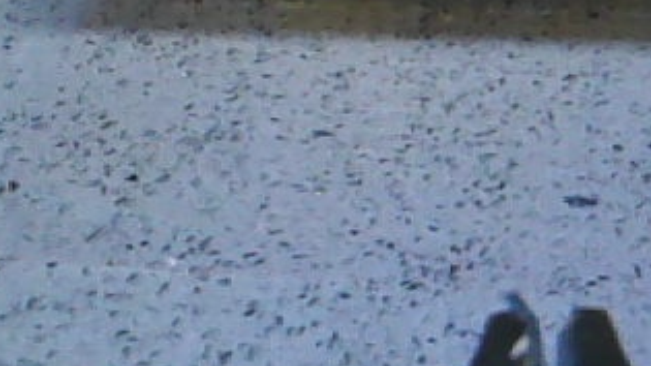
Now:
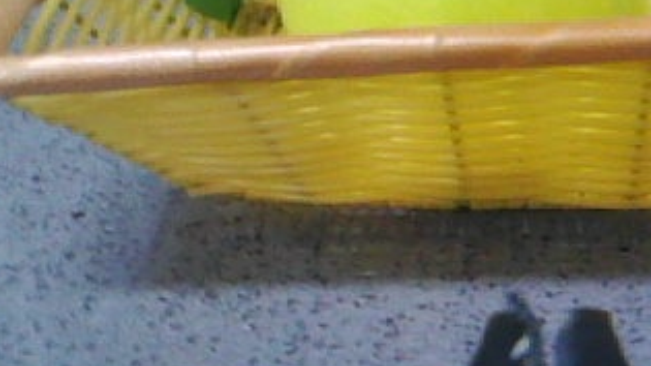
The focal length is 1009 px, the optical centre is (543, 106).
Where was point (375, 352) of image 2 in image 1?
[322, 103]
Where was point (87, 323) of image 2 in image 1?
[7, 62]
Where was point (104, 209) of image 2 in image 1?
out of view
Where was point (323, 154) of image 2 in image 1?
out of view
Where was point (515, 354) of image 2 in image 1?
on the gripper
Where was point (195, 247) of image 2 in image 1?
out of view
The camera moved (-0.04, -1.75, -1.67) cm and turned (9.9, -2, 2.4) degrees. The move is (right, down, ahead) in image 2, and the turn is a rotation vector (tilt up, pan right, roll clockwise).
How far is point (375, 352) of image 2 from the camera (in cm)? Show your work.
Match in image 1: (322, 103)
Lens distortion: small
Without the rotation = (322, 103) rotated by (-9.9, 2, -2.4) degrees = (359, 287)
Shift in y = 287 - 352 = -65 px
Pixels from centre = 287 - 106 = 181 px
Depth = (focal length · move down - pixels from centre · move ahead) / shift = (1009 · (-1.75) - 181 · (-1.67)) / (-65) = (-1765.75 - (-302.27)) / (-65) = -1463.48 / (-65) = 22.5 cm
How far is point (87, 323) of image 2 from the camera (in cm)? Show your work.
Match in image 1: (7, 62)
Lens distortion: small
Without the rotation = (7, 62) rotated by (-9.9, 2, -2.4) degrees = (49, 258)
Shift in y = 258 - 323 = -65 px
Pixels from centre = 258 - 106 = 152 px
Depth = (focal length · move down - pixels from centre · move ahead) / shift = (1009 · (-1.75) - 152 · (-1.67)) / (-65) = (-1765.75 - (-253.84)) / (-65) = -1511.91 / (-65) = 23.3 cm
